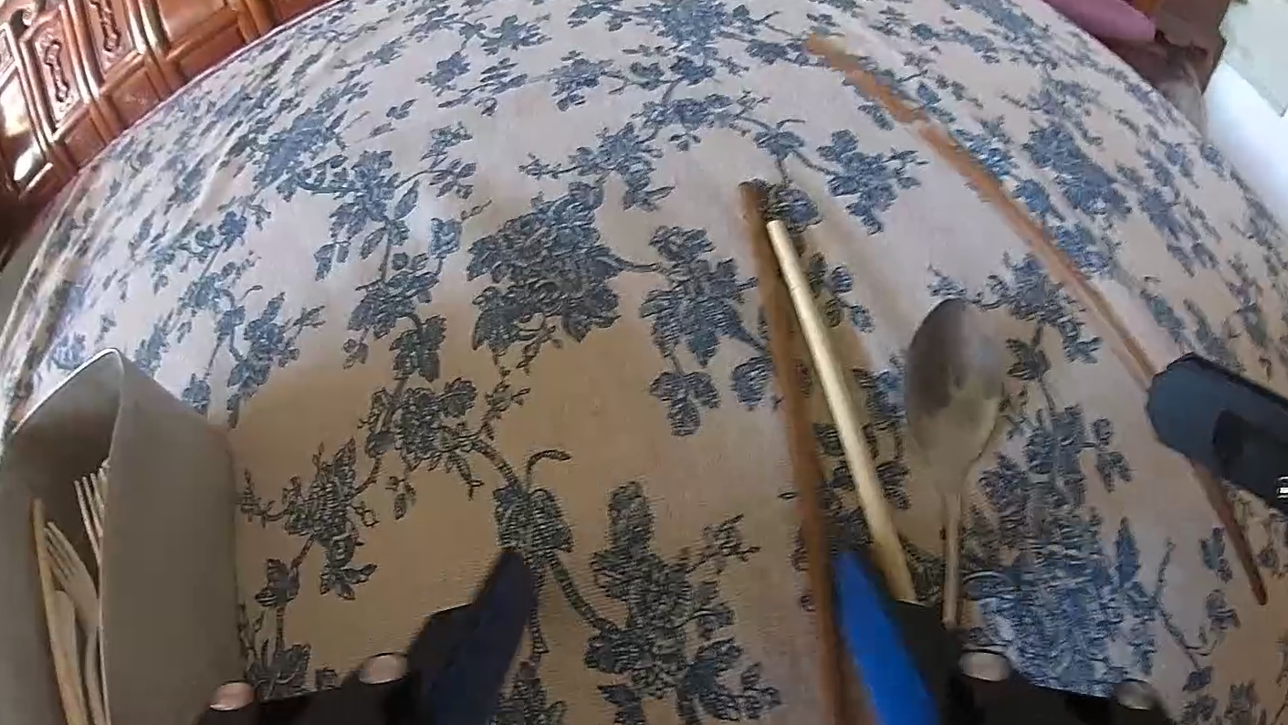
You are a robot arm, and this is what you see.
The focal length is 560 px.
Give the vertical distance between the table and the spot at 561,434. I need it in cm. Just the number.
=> 0.0
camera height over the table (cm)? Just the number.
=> 12.8
